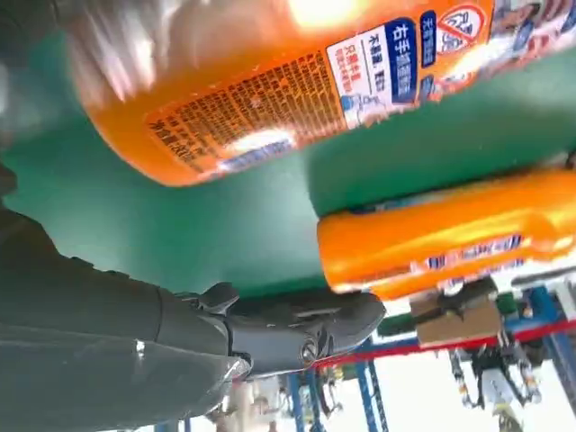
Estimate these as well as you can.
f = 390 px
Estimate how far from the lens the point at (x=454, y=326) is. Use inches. Roughly 39.7 in from the viewpoint.
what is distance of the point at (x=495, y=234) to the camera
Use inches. 12.8 in, roughly.
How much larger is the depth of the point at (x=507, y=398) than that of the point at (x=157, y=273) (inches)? 105.6 in more distance.
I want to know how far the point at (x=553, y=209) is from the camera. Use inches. Looks like 12.2 in.
